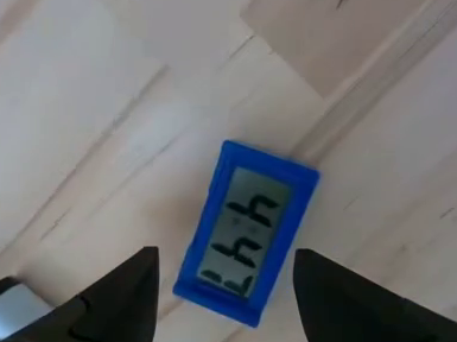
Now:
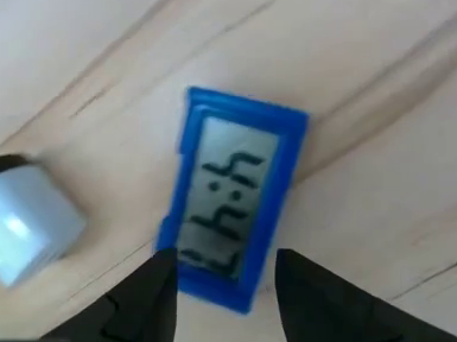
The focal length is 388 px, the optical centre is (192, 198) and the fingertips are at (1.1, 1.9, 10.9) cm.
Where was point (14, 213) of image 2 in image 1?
[9, 328]
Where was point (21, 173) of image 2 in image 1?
[12, 294]
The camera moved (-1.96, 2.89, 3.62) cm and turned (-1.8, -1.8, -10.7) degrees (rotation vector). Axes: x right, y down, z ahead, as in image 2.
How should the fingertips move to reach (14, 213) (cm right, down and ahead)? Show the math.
Same point in image 1: (9, 328)
Lens distortion: small
Corrected for the turn = (9, 328) rotated by (1.8, 1.8, 10.7) degrees = (6, 279)
Disparity in y = 279 - 213 = 66 px
Pixels from centre = 279 - 198 = 81 px
Depth = (focal length * move down - pixels from centre * move ahead) / disparity = (388 * 2.89 - 81 * 3.62) / 66 = (1121.32 - 293.22) / 66 = 828.1 / 66 = 12.5 cm
Right of the camera = (x - centre x) * depth / focal length = (14 - 192) * 12.5 / 388 = -5.7 cm
Down from the camera = (y - centre y) * depth / focal length = (213 - 198) * 12.5 / 388 = 0.5 cm
Offset = (right, down, depth) - fingertips = (-5.7, 0.5, 12.5) - (1.1, 1.9, 10.9) = (-6.8, -1.4, 1.6) cm
Would the fingertips close on that exact spot? no
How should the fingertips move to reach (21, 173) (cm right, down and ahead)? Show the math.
Same point in image 1: (12, 294)
Lens distortion: small
Corrected for the turn = (12, 294) rotated by (1.8, 1.8, 10.7) degrees = (14, 247)
Disparity in y = 247 - 173 = 74 px
Pixels from centre = 247 - 198 = 49 px
Depth = (focal length * move down - pixels from centre * move ahead) / disparity = (388 * 2.89 - 49 * 3.62) / 74 = (1121.32 - 177.38) / 74 = 943.94 / 74 = 12.8 cm
Right of the camera = (x - centre x) * depth / focal length = (21 - 192) * 12.8 / 388 = -5.6 cm
Down from the camera = (y - centre y) * depth / focal length = (173 - 198) * 12.8 / 388 = -0.8 cm
Offset = (right, down, depth) - fingertips = (-5.6, -0.8, 12.8) - (1.1, 1.9, 10.9) = (-6.7, -2.7, 1.9) cm
Would the fingertips close on that exact spot? no
